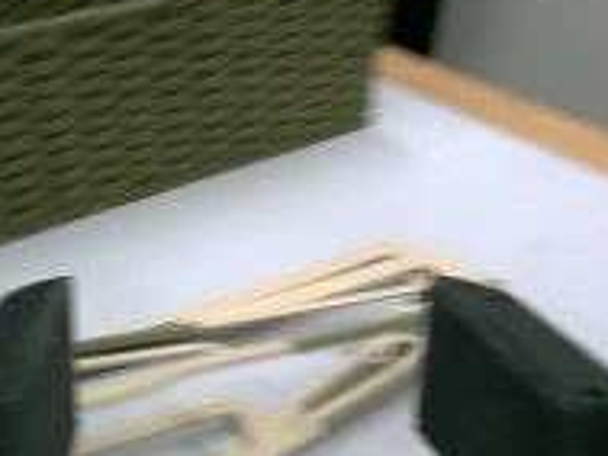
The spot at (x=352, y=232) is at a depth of 41.3 cm.
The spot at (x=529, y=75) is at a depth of 162.0 cm.
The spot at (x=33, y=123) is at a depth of 36.8 cm.
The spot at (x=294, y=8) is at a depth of 44.2 cm.
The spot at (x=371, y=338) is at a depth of 33.3 cm.
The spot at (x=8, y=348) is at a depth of 8.2 cm.
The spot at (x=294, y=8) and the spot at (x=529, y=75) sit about 128.4 cm from each other.
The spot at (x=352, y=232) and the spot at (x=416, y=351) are 10.7 cm apart.
